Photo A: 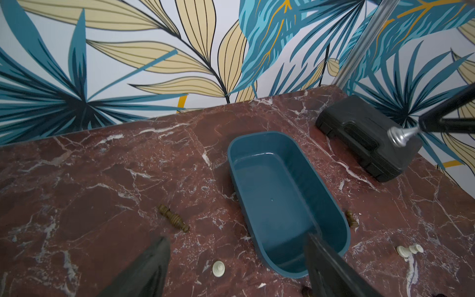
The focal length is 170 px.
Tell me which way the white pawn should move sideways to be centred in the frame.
left

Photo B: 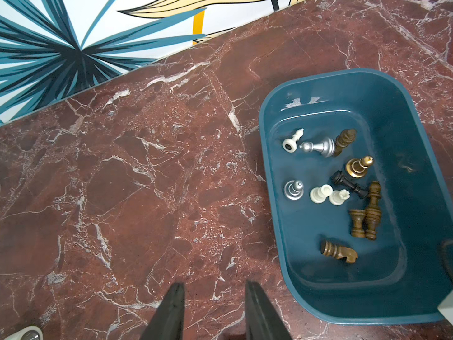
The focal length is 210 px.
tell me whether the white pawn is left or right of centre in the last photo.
right

